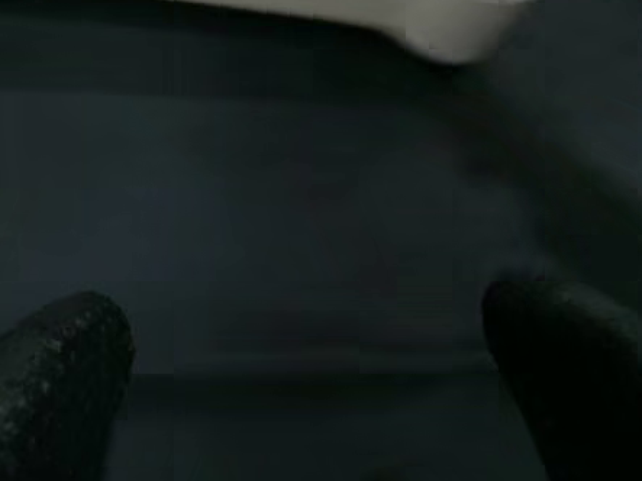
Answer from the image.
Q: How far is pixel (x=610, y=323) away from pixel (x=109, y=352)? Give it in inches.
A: 2.8
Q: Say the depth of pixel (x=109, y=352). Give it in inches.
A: 3.5
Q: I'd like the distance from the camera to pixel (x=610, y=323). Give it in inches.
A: 3.1
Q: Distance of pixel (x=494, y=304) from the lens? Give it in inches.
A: 4.0
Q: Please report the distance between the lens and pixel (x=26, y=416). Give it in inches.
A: 2.4
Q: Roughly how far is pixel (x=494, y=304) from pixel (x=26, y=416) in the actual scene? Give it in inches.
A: 2.9
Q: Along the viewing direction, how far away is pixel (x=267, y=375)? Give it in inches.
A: 6.2
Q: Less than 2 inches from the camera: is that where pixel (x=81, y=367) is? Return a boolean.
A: False
